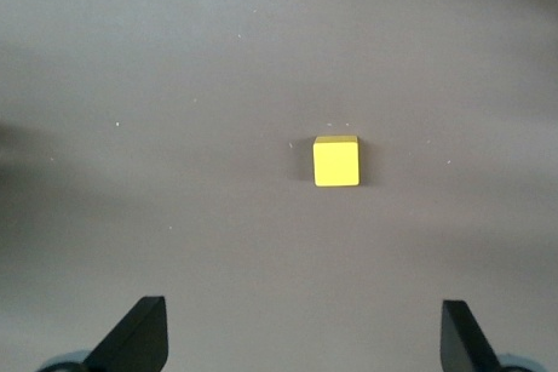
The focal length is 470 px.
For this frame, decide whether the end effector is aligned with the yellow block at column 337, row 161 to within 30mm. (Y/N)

Y

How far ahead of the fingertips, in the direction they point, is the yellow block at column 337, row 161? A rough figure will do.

36cm

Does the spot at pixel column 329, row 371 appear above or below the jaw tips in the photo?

below

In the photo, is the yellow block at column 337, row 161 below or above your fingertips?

above

